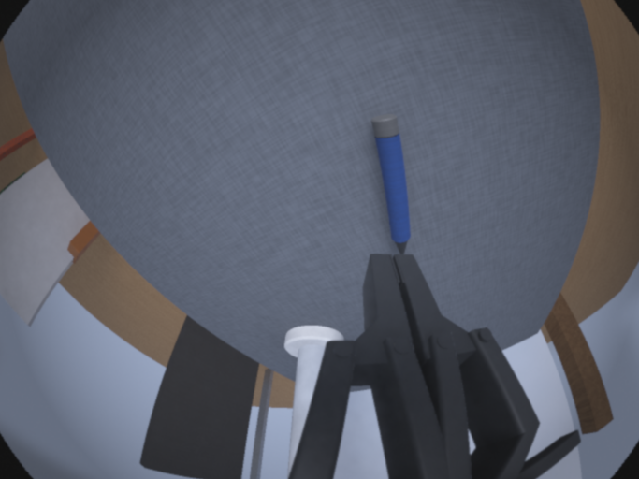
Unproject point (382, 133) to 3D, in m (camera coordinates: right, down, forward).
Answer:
(0.040, -0.068, 0.135)

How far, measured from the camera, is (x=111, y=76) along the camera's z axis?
0.358ft

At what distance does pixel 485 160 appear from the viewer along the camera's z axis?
0.500 ft

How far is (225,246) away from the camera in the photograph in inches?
8.85

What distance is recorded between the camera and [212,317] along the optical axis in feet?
1.05

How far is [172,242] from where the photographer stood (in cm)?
22.6

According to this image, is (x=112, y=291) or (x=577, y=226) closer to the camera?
(x=577, y=226)

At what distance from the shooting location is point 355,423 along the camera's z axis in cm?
47.6

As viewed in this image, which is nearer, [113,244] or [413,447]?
[413,447]

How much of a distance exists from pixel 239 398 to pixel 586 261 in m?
3.20

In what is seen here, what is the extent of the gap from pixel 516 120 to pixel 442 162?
82 millimetres

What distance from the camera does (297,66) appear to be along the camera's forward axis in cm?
12.3

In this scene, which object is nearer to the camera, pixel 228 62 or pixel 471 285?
pixel 228 62

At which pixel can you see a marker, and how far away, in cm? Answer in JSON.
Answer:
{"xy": [393, 177], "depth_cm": 15.3}

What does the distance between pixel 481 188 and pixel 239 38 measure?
22.4 cm

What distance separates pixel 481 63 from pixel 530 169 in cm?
11.2

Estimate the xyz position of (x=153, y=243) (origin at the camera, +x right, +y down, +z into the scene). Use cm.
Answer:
(-19.6, 0.5, 22.9)

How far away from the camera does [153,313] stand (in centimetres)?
187.9
